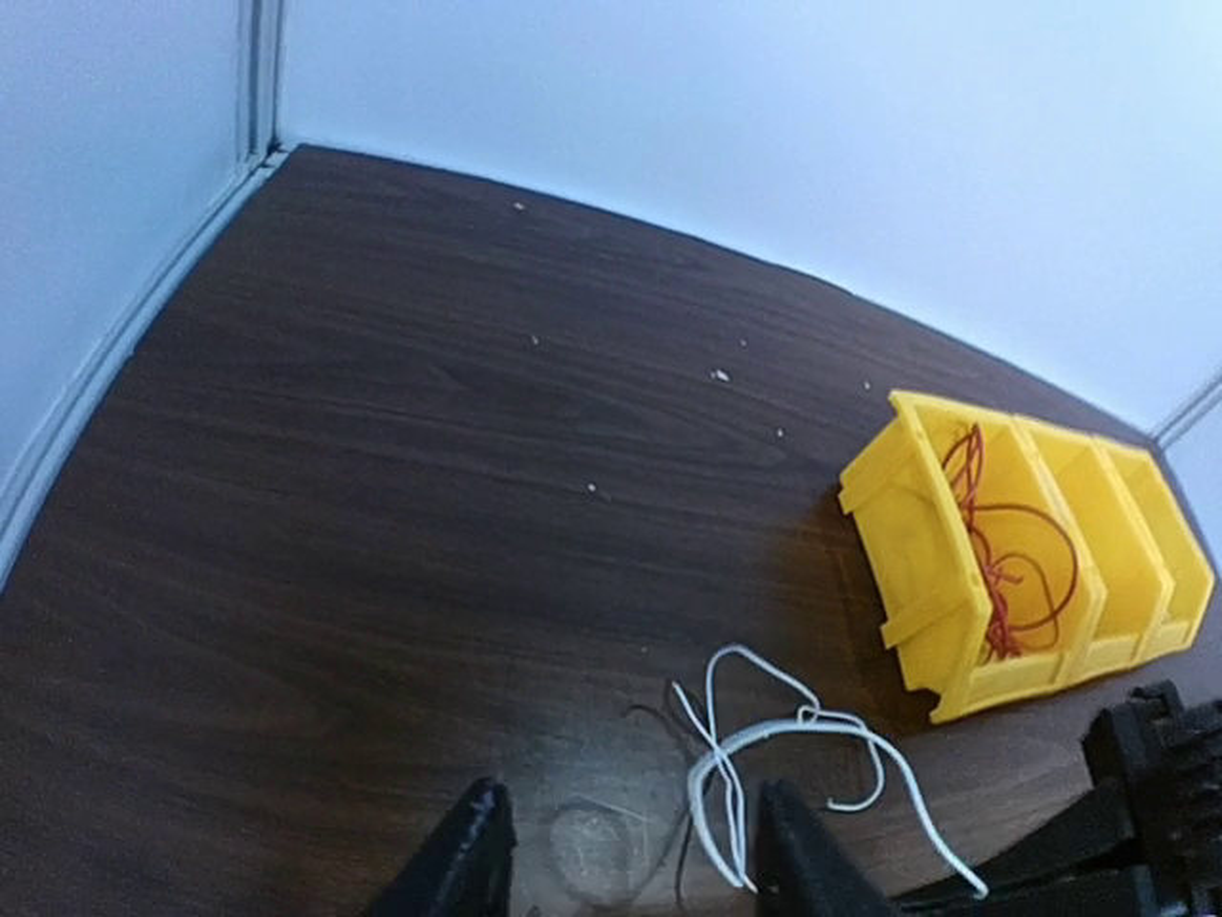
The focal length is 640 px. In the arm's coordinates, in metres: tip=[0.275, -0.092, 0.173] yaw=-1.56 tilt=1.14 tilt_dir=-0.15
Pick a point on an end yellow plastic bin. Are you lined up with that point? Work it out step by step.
End yellow plastic bin: pixel (898, 495)
Where the gripper would land if lowered vertically: (494, 869)
Offset right in the picture ≈ 0.195 m
Offset up in the picture ≈ 0.191 m
Picture right, in the arm's axes = (cos(yaw), sin(yaw)) = (cos(-1.56), sin(-1.56)) = (0.011, -1.000)
Picture up, in the arm's axes = (-sin(yaw), cos(yaw)) = (1.000, 0.011)
Move = offset right · picture right + offset up · picture up = 0.195 · (0.011, -1.000) + 0.191 · (1.000, 0.011) = (0.193, -0.193) m
Target = tip + move = (0.275, -0.092) + (0.193, -0.193) = (0.468, -0.285) m
Distance to move = √(0.193² + (-0.193)²) = 0.273 m
Lined up (within 0.02 m)? 0.273 ≥ 0.02, so no
